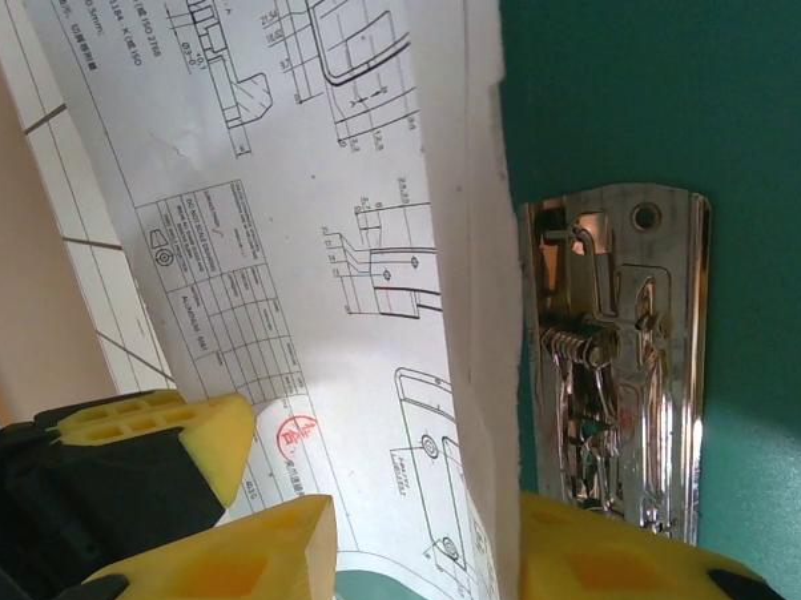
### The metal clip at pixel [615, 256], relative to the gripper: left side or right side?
right

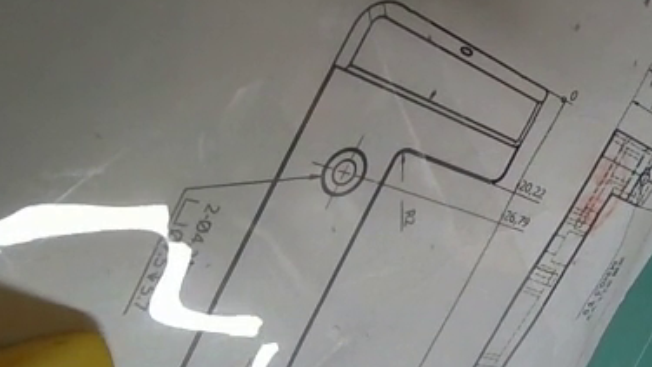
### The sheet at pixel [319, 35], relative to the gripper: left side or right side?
left

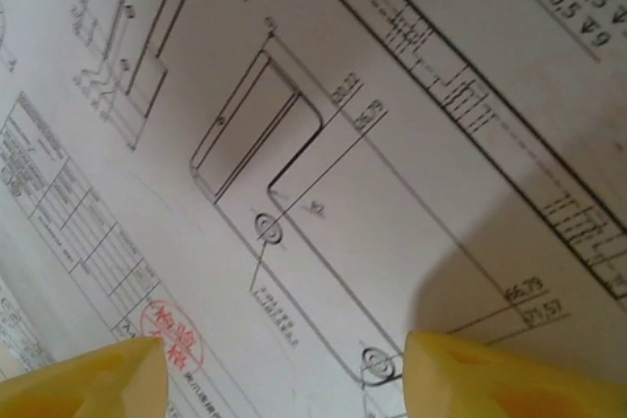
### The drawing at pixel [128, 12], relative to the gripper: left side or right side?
left

